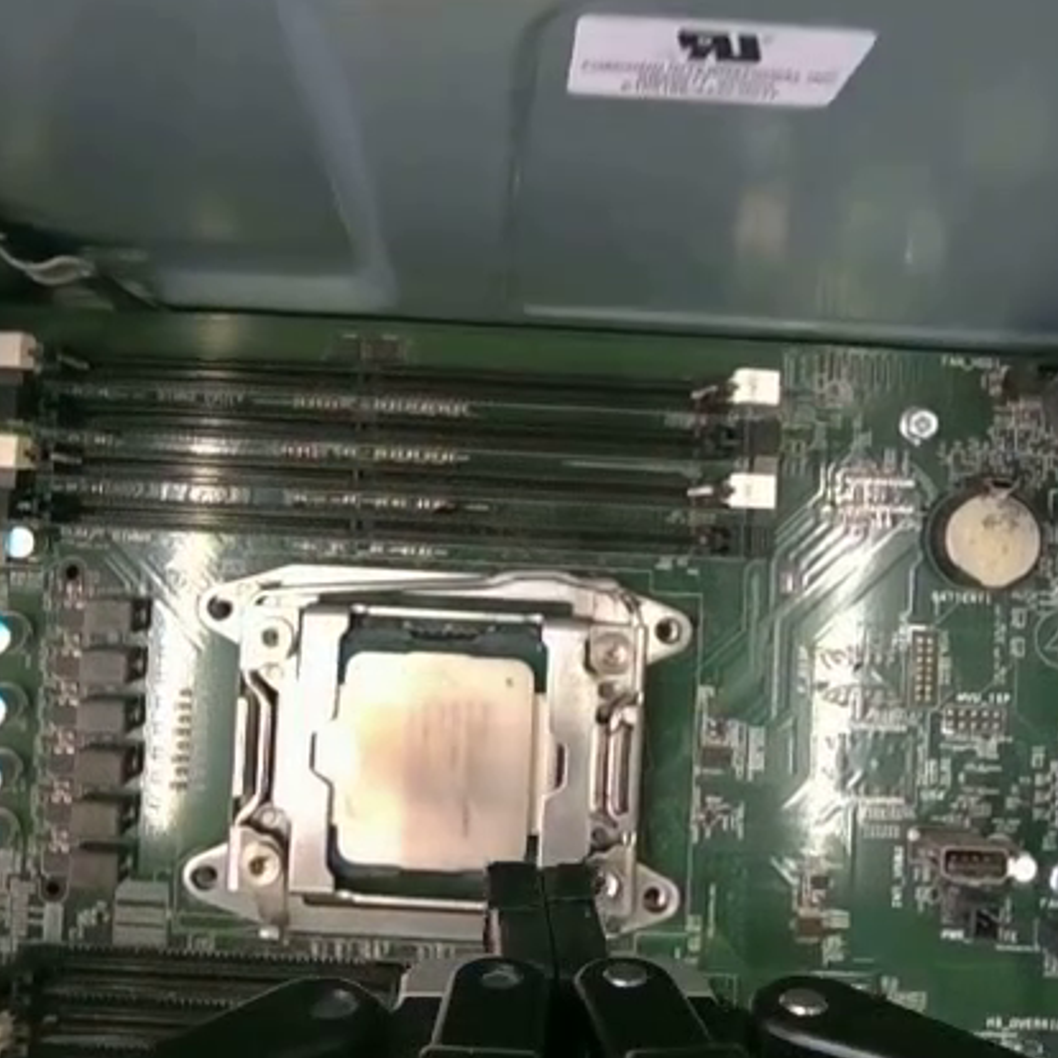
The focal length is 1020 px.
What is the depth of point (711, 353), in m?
0.215
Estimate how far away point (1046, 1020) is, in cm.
21.1
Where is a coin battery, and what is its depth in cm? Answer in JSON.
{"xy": [992, 537], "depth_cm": 21.0}
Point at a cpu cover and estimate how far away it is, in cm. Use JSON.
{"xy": [259, 709], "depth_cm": 20.8}
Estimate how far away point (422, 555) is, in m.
0.214
